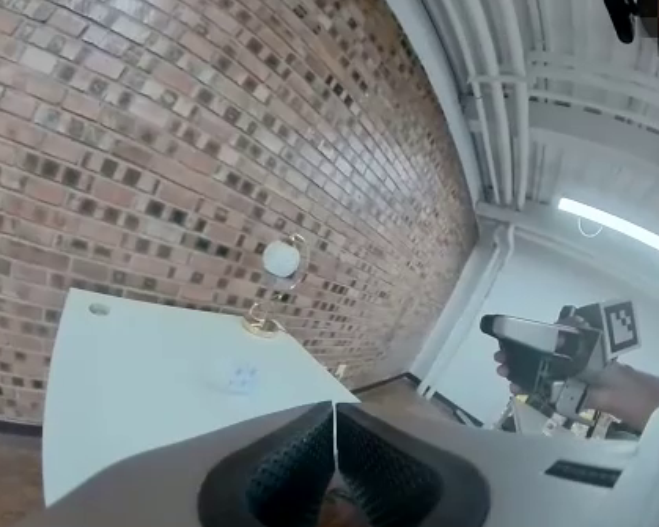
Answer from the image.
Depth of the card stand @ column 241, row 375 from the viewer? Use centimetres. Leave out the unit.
50.4

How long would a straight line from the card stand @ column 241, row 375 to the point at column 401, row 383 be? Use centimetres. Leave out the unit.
310.3

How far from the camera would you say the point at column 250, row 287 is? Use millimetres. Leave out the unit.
959

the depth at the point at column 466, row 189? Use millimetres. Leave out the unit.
2216

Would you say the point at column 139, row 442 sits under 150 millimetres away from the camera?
no

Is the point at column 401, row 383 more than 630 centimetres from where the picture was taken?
no

